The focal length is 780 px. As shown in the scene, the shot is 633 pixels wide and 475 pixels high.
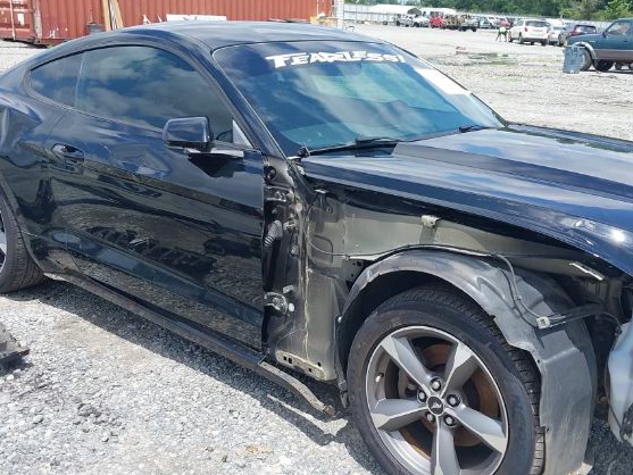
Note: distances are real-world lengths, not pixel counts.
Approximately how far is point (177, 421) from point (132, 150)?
1.26 metres

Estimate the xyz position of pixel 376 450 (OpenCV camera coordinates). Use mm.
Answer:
(231, 816, 2970)

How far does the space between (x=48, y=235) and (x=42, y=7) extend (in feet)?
75.4

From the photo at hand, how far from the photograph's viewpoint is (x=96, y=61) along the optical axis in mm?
4183

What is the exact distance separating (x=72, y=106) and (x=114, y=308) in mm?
1248

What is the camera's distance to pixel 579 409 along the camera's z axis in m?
2.47

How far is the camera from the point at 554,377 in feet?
7.85

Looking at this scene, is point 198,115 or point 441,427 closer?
point 441,427

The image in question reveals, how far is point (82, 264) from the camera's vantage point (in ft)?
13.8

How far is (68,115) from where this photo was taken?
4.19 meters

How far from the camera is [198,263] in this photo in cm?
349

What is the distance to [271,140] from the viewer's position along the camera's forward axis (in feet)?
10.5

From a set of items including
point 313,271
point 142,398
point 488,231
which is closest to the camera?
point 488,231

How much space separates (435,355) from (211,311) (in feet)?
3.73

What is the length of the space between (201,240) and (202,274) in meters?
0.16

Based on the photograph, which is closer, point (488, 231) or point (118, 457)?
point (488, 231)

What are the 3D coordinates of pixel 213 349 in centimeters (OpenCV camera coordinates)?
(-46, 50, 351)

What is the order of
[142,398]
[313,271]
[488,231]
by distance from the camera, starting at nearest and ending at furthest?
[488,231] → [313,271] → [142,398]

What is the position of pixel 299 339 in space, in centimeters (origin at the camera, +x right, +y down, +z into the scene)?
(-7, 41, 318)

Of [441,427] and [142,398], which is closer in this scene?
[441,427]

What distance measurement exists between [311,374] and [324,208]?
69 centimetres

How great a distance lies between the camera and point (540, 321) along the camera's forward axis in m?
2.41

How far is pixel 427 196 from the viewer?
2.70 m
